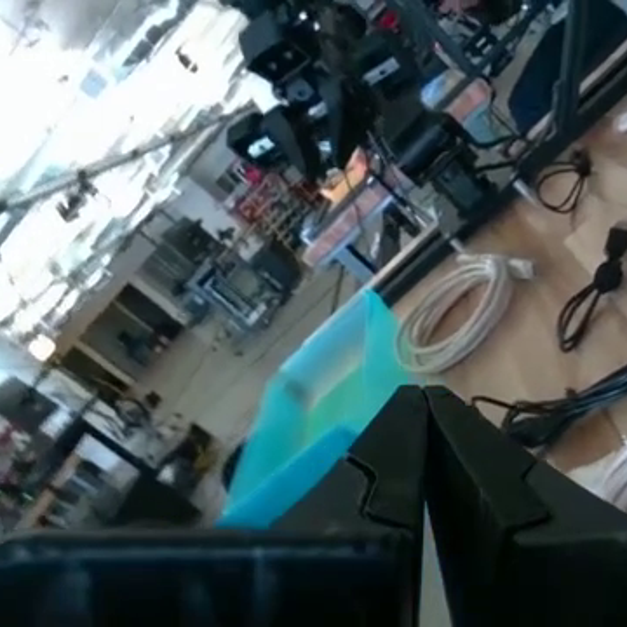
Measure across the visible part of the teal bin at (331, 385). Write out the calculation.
Real size ≈ 26.1 cm
Opposite edges: (228, 498), (396, 323)
Size in the image = √((396 - 228)² + (498 - 323)²) = 243 px
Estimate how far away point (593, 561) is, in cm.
4.1
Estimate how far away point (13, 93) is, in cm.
401.6
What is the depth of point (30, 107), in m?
4.206
